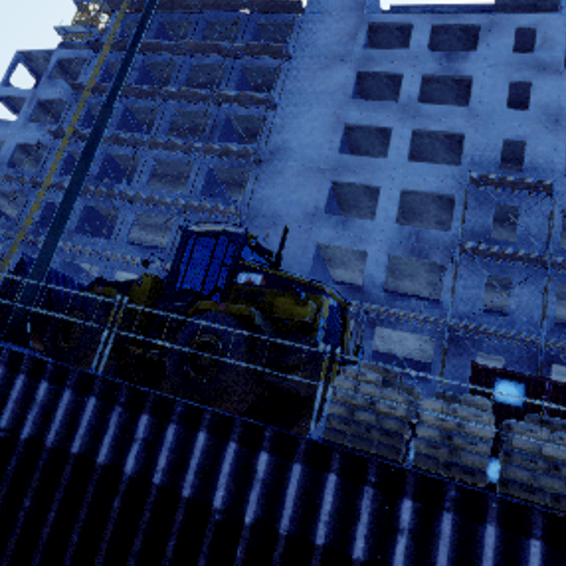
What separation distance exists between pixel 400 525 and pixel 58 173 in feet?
128

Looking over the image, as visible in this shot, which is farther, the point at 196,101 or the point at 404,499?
the point at 196,101

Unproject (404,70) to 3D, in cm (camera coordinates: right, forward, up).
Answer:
(755, 3920, 1340)

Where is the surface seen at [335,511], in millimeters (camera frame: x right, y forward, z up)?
(623, 9542, -2981)

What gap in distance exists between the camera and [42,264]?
500 inches

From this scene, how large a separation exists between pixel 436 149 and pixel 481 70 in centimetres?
544

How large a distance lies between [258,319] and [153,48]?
36.4 meters

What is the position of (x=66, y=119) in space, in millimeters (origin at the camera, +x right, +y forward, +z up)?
(-16095, 44046, 12014)

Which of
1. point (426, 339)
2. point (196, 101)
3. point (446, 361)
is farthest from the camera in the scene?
point (196, 101)

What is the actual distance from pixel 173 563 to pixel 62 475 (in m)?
2.21

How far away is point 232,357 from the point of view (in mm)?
12541

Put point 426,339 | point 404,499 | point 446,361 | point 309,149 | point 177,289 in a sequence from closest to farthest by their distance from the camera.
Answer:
point 404,499
point 177,289
point 446,361
point 426,339
point 309,149

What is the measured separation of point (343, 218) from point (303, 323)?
79.7ft

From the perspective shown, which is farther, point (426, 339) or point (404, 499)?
point (426, 339)

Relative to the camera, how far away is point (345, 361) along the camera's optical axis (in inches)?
545

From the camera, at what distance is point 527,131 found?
3625 cm

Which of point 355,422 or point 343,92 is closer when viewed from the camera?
point 355,422

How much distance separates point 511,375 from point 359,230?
44.5 feet

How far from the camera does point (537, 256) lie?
106 feet

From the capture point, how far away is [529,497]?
10102mm

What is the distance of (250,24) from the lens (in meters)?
43.2

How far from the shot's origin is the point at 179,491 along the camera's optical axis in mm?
10047

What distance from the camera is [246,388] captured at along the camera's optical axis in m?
12.7
